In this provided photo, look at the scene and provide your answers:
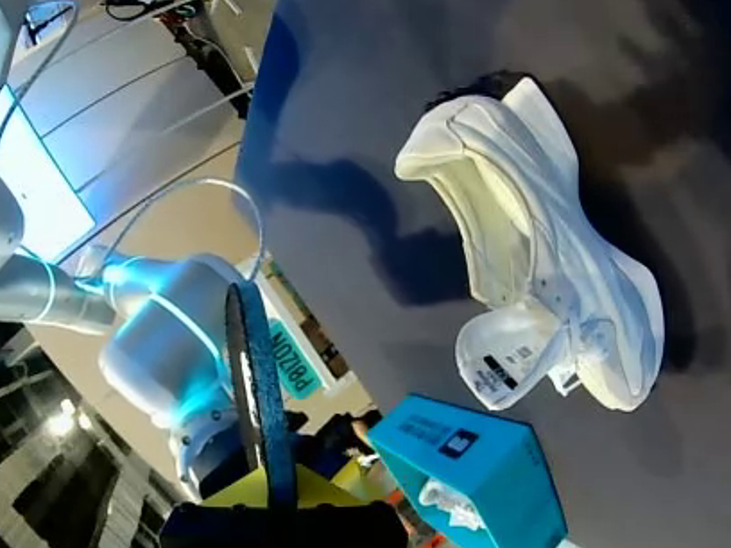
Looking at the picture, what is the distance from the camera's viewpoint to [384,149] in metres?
0.421

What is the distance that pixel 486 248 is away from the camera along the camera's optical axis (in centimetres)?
27.4

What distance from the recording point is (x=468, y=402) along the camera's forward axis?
0.607m

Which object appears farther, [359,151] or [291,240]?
[291,240]

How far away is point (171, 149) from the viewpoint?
198.1cm

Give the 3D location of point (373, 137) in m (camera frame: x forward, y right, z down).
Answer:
(0.420, 0.014, -0.158)

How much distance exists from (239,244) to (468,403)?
185.4 centimetres

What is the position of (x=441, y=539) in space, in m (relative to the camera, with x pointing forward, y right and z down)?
(3.019, 0.896, 2.535)

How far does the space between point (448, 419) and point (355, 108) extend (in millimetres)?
519

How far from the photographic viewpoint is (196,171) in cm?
204.9

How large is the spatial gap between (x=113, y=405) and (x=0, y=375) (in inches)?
178.60

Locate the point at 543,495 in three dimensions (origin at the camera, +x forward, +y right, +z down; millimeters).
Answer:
(490, 310, 335)

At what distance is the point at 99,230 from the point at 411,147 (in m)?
2.098

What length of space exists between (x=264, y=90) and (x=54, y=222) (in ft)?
5.168

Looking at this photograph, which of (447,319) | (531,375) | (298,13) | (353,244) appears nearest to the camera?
(531,375)

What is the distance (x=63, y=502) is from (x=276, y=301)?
5391 millimetres

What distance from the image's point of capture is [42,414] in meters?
4.114

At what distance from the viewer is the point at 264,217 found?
88.6 cm

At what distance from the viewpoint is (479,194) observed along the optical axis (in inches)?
11.06

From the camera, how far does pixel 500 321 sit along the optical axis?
25.5cm

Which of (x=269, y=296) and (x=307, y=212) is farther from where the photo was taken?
(x=269, y=296)

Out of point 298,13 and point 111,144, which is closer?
point 298,13

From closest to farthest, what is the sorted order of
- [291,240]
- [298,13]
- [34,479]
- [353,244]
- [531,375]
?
[531,375] → [298,13] → [353,244] → [291,240] → [34,479]
